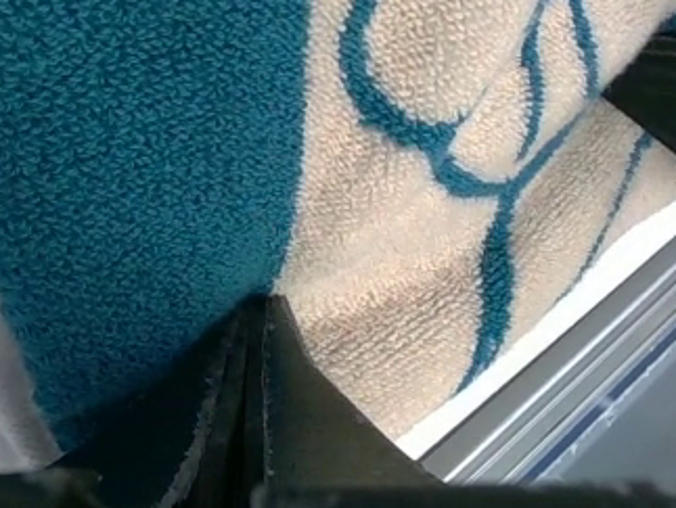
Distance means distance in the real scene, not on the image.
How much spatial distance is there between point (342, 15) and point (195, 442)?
0.058m

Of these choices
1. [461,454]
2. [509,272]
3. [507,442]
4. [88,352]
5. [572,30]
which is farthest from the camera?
[507,442]

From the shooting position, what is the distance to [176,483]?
2.77 inches

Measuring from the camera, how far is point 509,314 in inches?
7.42

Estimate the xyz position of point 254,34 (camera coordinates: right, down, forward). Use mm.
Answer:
(-10, -27, 99)

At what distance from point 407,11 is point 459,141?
35mm

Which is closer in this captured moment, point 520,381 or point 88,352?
point 88,352

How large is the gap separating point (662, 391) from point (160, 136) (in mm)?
421

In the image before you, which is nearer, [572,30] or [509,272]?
[572,30]

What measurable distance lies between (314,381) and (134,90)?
4.1cm

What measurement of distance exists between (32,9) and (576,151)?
14.1cm

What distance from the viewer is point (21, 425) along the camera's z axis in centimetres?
11.5

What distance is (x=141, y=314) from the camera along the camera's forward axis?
115mm

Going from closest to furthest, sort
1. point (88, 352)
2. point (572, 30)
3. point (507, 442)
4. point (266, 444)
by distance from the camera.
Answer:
point (266, 444), point (88, 352), point (572, 30), point (507, 442)

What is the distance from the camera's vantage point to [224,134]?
0.348ft

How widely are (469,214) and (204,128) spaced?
0.075 meters

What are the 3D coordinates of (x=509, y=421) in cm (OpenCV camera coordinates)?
(6.3, 6.1, 31.2)

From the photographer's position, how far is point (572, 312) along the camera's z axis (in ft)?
0.990

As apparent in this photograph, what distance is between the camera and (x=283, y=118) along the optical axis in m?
0.111

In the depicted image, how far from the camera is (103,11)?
3.26 inches

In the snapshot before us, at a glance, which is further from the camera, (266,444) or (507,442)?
(507,442)

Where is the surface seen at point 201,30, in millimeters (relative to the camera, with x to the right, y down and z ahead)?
(-16, -26, 93)

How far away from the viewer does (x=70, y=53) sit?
0.083 m
